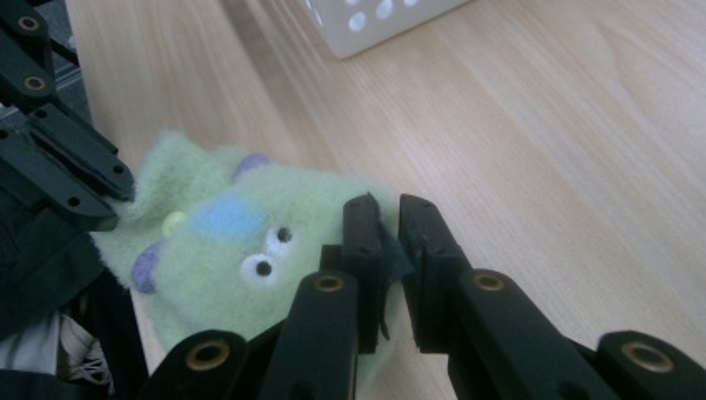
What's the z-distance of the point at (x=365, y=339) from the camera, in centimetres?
7.7 centimetres
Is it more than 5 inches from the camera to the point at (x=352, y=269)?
no
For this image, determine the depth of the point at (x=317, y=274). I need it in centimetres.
7.3 centimetres
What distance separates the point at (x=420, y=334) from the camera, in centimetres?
7.8 centimetres
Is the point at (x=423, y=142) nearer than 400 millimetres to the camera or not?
yes
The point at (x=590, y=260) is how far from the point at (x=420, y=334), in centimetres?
10.1 centimetres
